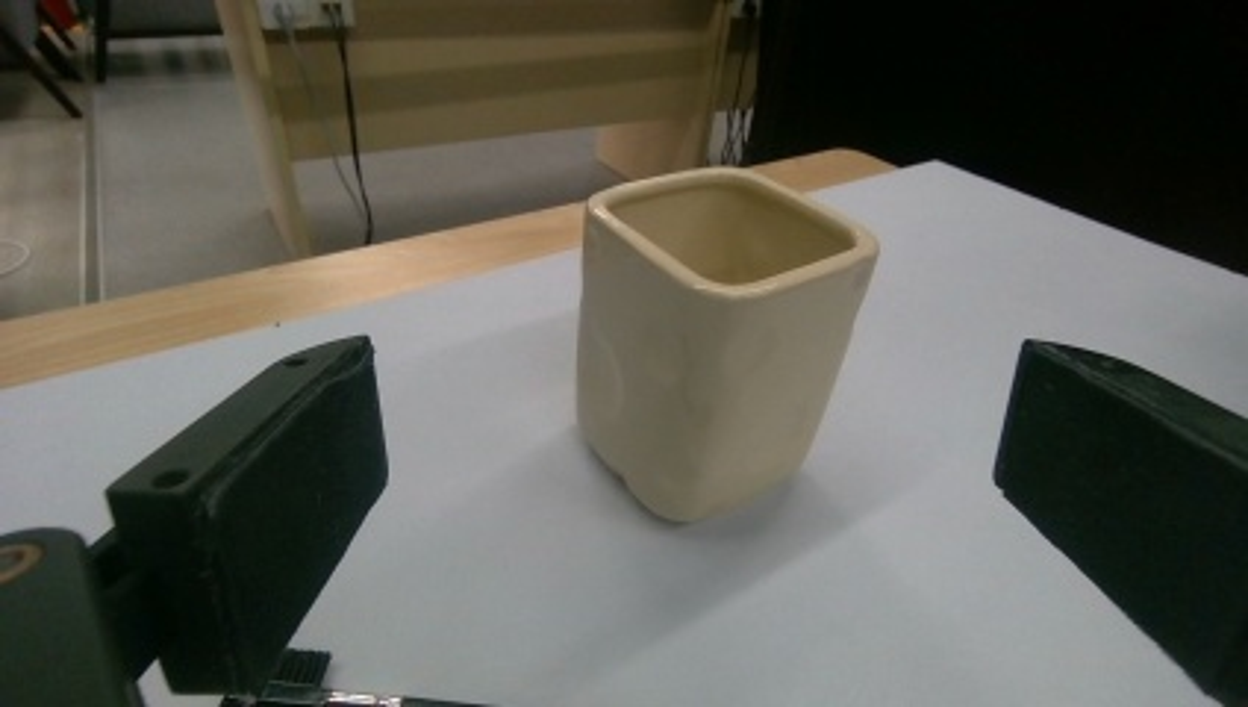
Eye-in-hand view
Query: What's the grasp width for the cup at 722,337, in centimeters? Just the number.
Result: 9.6
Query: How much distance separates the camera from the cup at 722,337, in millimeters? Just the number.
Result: 186
